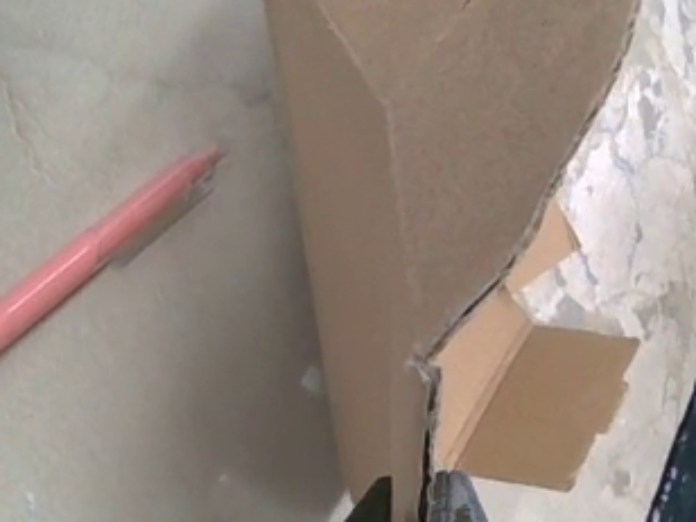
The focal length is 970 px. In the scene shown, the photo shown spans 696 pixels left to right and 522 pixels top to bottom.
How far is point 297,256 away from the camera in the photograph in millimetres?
356

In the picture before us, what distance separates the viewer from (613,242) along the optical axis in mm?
452

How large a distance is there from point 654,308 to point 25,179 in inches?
11.49

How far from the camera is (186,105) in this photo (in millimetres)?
343

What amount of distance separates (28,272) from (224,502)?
0.095 m

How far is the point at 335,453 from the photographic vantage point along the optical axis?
348mm

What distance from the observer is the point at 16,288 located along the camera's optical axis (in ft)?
0.968

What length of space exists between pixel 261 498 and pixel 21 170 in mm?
128

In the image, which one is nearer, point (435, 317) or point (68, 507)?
point (435, 317)

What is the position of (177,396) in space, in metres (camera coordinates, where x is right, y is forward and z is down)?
(-0.054, 0.321, 0.044)

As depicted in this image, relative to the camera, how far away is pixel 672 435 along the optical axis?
1.481 ft

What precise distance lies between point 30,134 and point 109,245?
0.133 feet

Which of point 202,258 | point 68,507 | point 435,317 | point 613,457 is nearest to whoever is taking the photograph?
point 435,317

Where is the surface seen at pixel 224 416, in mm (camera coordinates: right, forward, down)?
(-40, 329, 52)

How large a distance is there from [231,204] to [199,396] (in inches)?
2.65

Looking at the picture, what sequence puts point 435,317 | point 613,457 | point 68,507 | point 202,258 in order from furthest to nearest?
point 613,457 > point 202,258 > point 68,507 > point 435,317

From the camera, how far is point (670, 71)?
500 millimetres

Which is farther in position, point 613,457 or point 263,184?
point 613,457

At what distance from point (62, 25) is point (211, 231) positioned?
79mm

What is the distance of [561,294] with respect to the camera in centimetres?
42.5

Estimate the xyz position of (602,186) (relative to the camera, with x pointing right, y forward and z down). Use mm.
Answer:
(121, 453, -36)

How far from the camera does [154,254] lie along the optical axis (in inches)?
12.85
